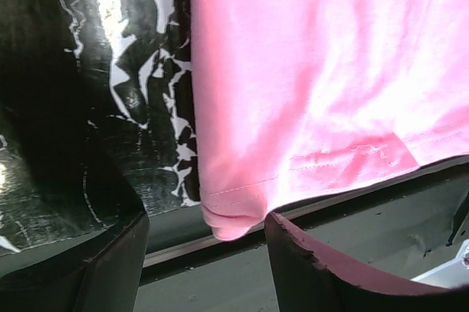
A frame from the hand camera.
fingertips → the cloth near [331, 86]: 8.8 cm
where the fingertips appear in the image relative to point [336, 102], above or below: below
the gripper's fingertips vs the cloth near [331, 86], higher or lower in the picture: lower
